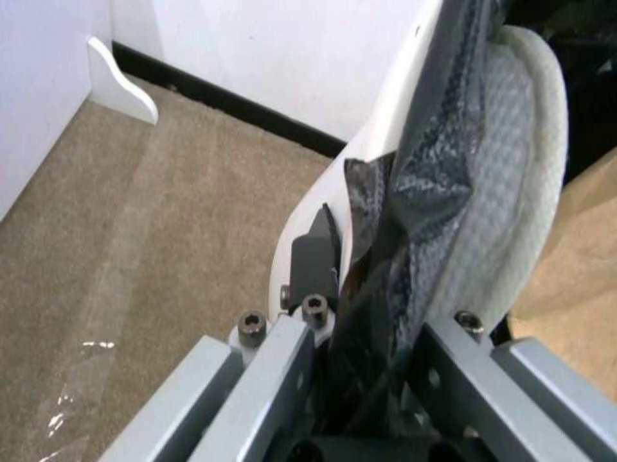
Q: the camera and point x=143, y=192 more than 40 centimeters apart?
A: yes
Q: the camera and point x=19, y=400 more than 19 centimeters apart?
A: yes
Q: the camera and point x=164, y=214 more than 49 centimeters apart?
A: yes
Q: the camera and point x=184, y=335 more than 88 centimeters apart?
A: no
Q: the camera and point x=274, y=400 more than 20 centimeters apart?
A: no
